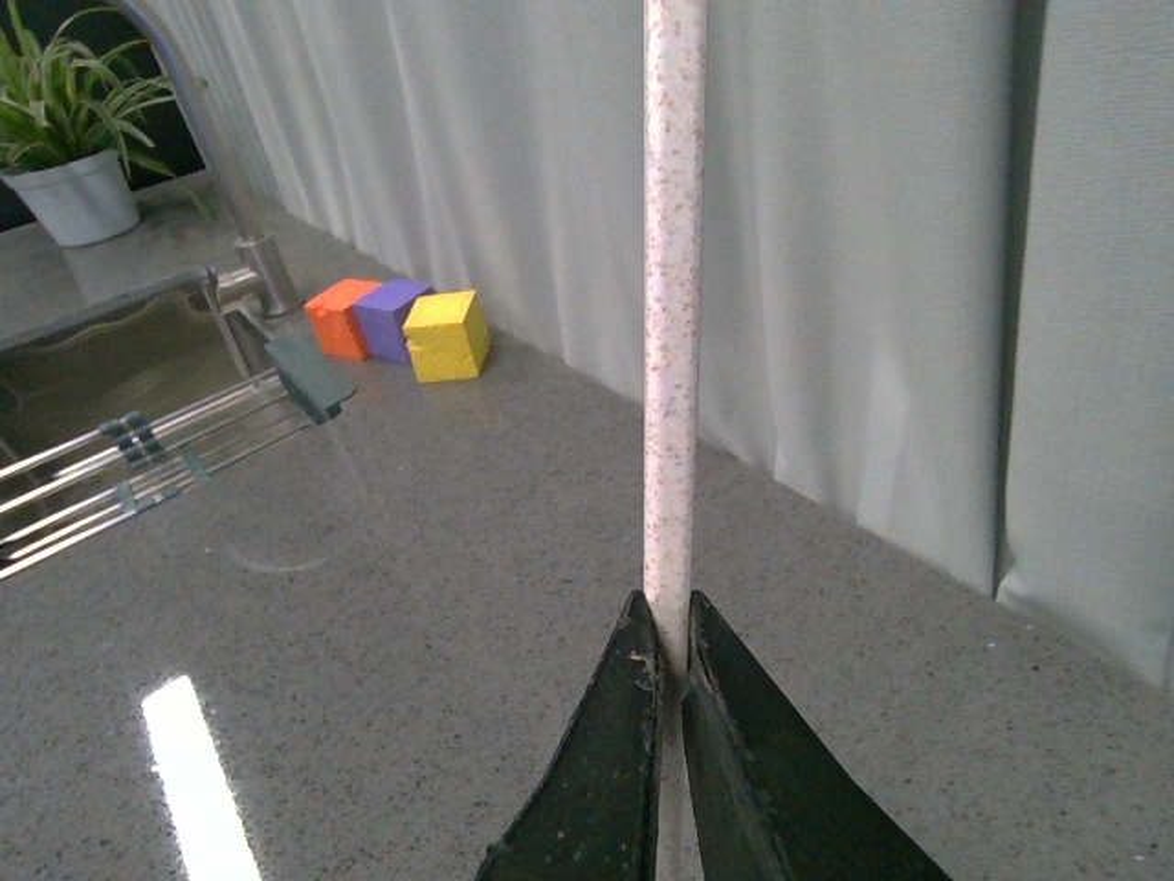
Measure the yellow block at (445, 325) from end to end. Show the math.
True span ≈ 8.0 cm
Edge pixels: (442, 295), (451, 379)
Span in pixels = √((451 - 442)² + (379 - 295)²) = 84 px
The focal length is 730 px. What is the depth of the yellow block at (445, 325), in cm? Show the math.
Distance from the camera = focal length · true span / span in pixels = 730 · 8.0 / 84 = 69.5 cm
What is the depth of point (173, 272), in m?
1.004
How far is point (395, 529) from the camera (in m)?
0.535
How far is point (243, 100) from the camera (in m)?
1.103
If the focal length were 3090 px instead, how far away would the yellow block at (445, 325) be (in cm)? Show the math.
Distance from the camera = focal length · true span / span in pixels = 3090 · 8.0 / 84 = 294.3 cm
